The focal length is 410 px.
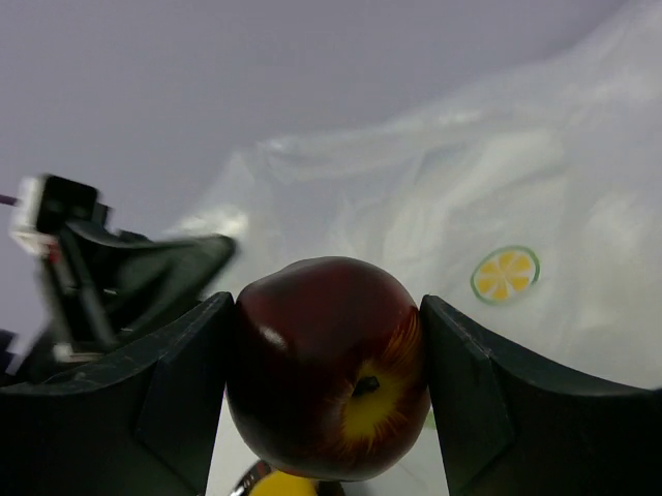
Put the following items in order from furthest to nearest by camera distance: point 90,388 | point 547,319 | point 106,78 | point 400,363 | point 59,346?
1. point 106,78
2. point 547,319
3. point 59,346
4. point 400,363
5. point 90,388

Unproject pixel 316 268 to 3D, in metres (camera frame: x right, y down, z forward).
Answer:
(-0.004, 0.007, 0.131)

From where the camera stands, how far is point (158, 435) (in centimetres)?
7.9

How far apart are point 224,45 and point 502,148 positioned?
0.33 meters

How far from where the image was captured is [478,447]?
0.09m

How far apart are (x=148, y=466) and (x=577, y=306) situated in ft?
1.02

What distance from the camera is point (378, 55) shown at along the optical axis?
47.3 centimetres

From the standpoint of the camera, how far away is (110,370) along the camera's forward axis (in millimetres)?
79

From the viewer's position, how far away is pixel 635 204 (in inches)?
11.95

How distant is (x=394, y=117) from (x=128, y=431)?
1.707 ft

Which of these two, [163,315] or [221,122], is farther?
[221,122]

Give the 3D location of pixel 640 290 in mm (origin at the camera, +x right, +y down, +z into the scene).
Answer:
(212, 30, 272)

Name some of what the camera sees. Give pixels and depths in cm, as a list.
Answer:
- dark red apple (331, 382): 10.6 cm

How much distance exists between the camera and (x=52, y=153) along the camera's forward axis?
546 millimetres

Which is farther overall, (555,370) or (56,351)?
(56,351)

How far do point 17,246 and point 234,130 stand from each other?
0.44 meters

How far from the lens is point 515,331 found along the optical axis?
1.057 ft

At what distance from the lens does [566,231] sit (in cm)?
33.6
